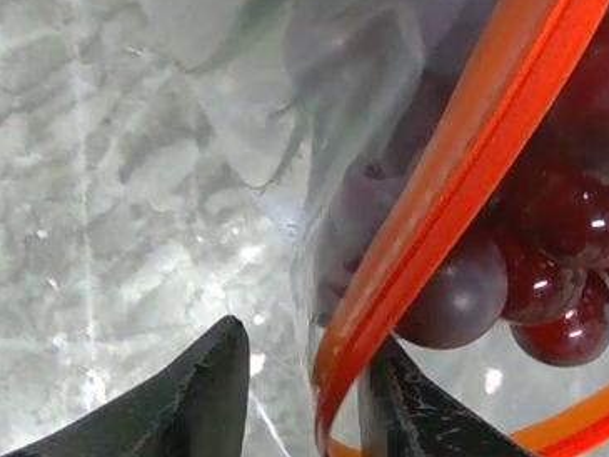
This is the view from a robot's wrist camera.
Distance of the point at (x=559, y=234) from camera < 300 mm? -> Yes.
Of the point at (x=132, y=454) and the point at (x=221, y=105), which is a longer way from the camera? Tell me briefly. -> The point at (x=221, y=105), by depth.
Estimate depth: the point at (x=5, y=441). Measure in mm. Tell me briefly. -> The camera is 215 mm from the point at (x=5, y=441).
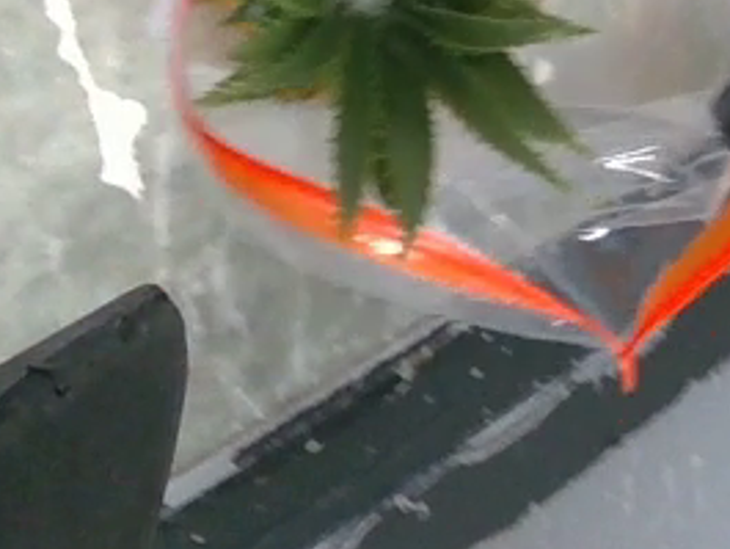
Distance of the point at (x=155, y=111) from camera < 1000 mm? -> Yes.
Of the point at (x=488, y=332) and the point at (x=150, y=20), which is a longer way from the camera? Tell me briefly. -> The point at (x=488, y=332), by depth.
Estimate depth: the point at (x=174, y=131). Measure in mm. Tell me briefly. -> The camera is 413 mm from the point at (x=174, y=131).
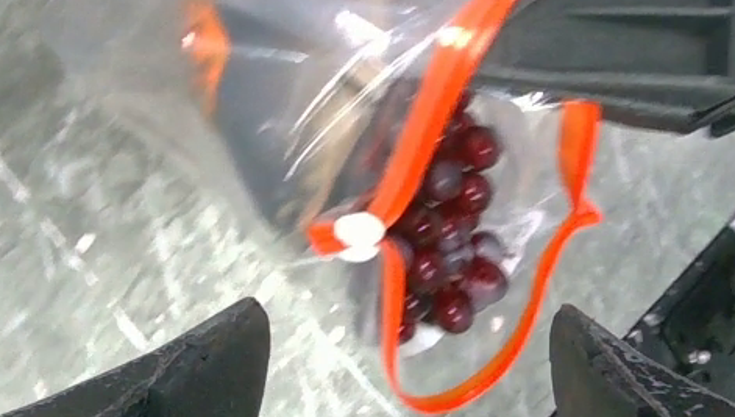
Distance of the point at (x=205, y=255) from camera < 700 mm? -> Yes.
Of the point at (x=645, y=305) and the point at (x=31, y=220), which is a longer way from the camera? Tell me briefly. -> The point at (x=645, y=305), by depth.
Estimate depth: the point at (x=643, y=292). Measure in mm. Tell me briefly. -> The camera is 471 mm from the point at (x=643, y=292).
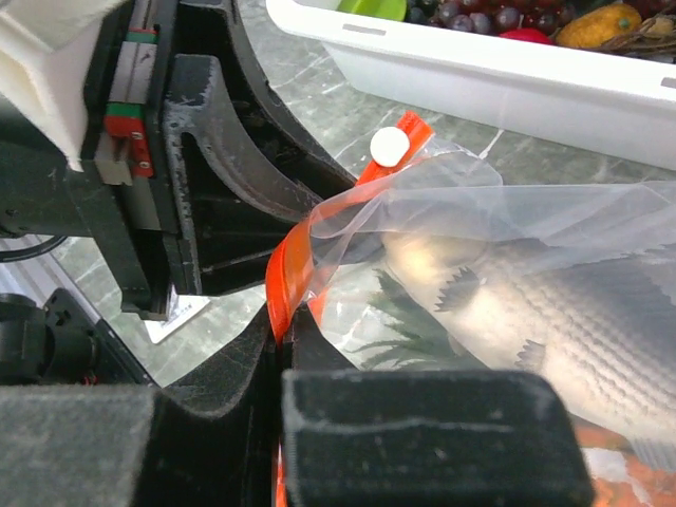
Distance of the point at (x=108, y=116) from camera < 45 mm? -> No.
Of the point at (x=562, y=139) and the point at (x=76, y=351), which is a longer way from the camera? Tell me briefly. -> The point at (x=76, y=351), by depth.
Estimate depth: the point at (x=104, y=51). Measure in mm. Tell me briefly. -> The camera is 100 mm from the point at (x=104, y=51).
